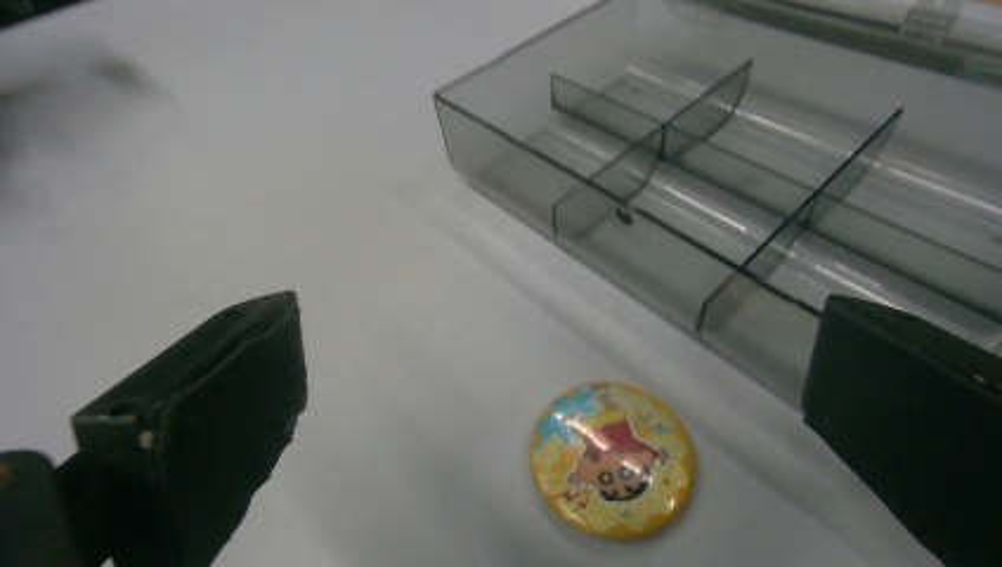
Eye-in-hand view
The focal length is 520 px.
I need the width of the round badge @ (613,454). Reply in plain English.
Roughly 4.3 centimetres.
